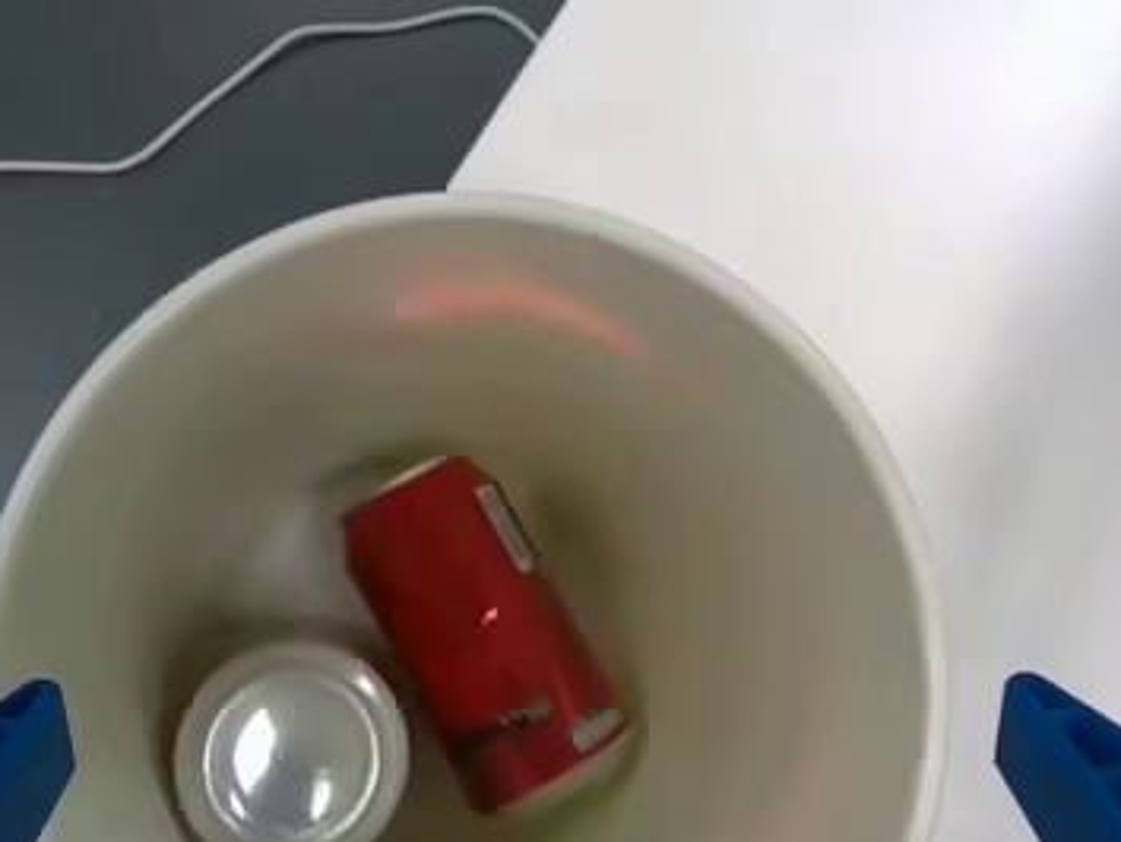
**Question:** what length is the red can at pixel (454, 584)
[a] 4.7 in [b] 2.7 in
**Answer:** [a]

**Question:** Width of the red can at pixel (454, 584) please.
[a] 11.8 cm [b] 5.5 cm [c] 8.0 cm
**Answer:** [b]

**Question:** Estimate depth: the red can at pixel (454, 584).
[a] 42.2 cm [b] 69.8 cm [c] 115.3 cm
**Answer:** [a]

